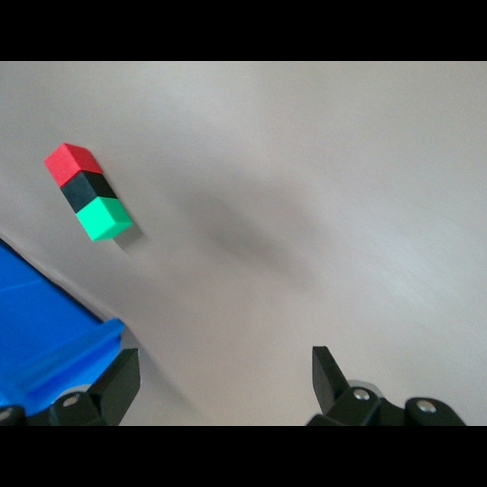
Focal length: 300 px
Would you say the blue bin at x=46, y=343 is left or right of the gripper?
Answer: In this image, the blue bin at x=46, y=343 sits on the gripper's left.
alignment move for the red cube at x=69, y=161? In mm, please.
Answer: In the plane perpendicular to the gripper's axis, the tool must move to align with the red cube at x=69, y=161 by 175 mm left and 130 mm up.
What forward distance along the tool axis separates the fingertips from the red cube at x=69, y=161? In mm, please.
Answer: Moving straight along its axis, the tool tip reaches the level of the red cube at x=69, y=161 after 166 mm.
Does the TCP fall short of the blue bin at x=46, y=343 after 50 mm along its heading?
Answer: Yep
